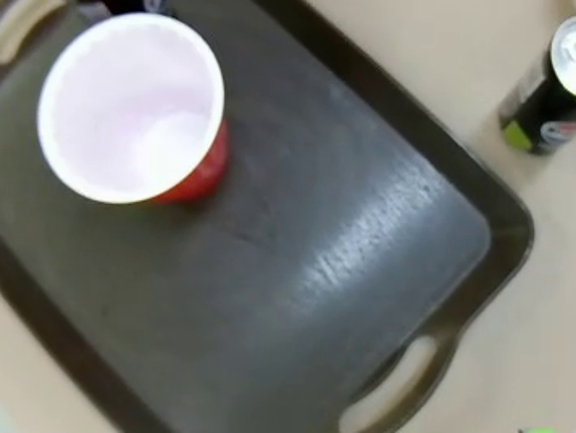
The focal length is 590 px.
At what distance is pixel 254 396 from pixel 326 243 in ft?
0.369

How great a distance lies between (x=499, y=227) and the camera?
14.75 inches

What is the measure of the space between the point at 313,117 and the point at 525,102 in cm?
14.1

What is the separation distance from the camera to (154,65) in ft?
1.088

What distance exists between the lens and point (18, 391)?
37.9 cm

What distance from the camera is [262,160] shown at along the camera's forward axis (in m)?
0.392

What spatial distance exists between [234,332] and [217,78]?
0.563 feet

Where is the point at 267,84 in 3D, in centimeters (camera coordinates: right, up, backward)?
(-1.5, 9.1, -39.8)

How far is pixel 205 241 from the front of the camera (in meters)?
0.387

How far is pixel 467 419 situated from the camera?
36.1 cm

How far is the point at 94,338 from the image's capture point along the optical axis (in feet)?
1.253

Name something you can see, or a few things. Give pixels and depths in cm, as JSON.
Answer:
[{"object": "cup", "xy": [133, 110], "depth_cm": 36.7}]

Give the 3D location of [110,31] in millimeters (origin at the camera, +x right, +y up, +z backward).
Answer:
(-95, 98, -293)

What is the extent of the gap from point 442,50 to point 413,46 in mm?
21

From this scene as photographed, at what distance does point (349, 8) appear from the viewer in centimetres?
40.1
